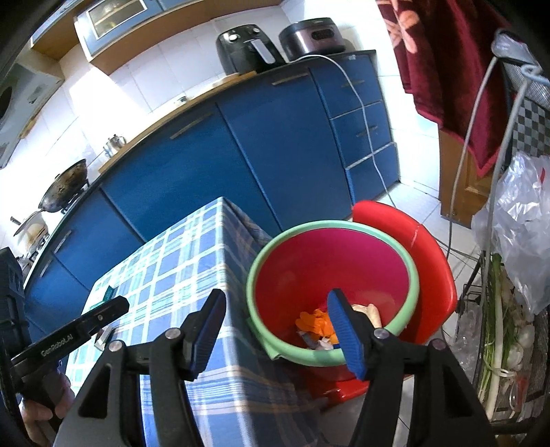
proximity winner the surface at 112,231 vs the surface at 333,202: surface at 112,231
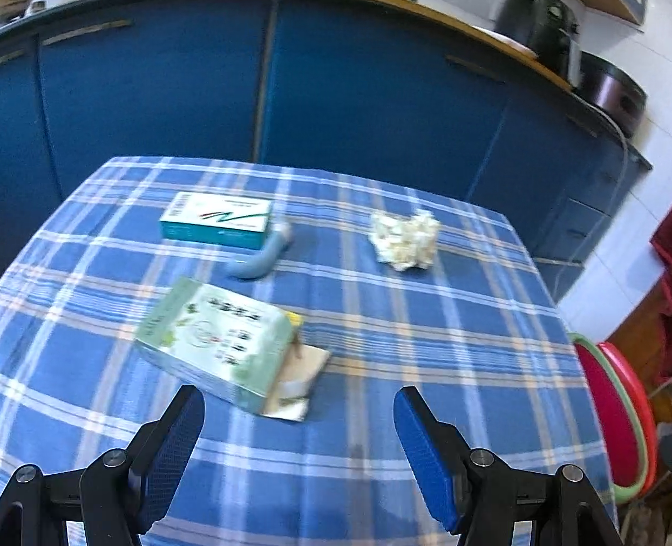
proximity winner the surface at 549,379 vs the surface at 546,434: surface at 546,434
